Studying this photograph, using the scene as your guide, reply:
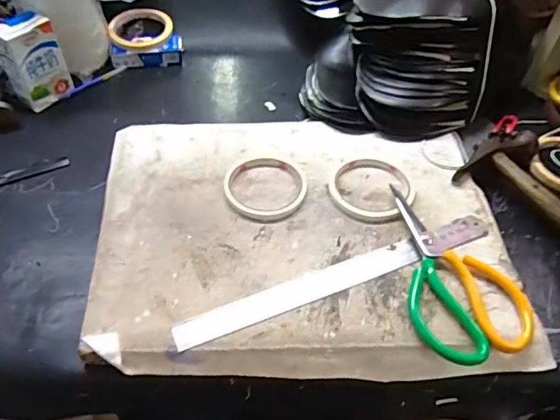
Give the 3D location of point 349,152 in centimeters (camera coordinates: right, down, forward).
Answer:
(7.9, -6.6, 55.6)

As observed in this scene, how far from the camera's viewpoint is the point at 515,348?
15.69 inches

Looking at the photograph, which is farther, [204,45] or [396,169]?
[204,45]

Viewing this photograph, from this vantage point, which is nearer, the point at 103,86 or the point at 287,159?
the point at 287,159

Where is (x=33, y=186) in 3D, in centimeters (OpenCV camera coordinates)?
(-28.6, -2.7, 53.9)

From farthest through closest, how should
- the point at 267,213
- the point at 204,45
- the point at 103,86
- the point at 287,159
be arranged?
the point at 204,45 → the point at 103,86 → the point at 287,159 → the point at 267,213

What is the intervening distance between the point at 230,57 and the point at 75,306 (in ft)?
1.554

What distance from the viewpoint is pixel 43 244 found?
48.3 cm

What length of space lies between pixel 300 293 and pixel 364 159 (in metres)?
0.191

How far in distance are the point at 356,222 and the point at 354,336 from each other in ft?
0.421

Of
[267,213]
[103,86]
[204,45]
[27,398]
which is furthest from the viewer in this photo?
[204,45]

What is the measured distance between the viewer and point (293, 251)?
466mm

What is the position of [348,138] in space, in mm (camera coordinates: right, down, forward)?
(81, -84, 572)

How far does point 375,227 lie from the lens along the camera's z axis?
1.605 ft

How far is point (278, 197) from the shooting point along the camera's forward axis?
0.509 m

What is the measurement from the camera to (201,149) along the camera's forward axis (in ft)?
1.809

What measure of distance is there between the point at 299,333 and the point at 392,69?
1.164ft

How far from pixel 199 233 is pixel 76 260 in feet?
0.429

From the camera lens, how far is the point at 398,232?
0.486 m

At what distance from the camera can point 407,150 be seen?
22.41 inches

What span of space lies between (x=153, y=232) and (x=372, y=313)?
224mm

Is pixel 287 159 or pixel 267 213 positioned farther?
pixel 287 159

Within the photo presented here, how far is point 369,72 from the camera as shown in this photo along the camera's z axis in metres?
0.596
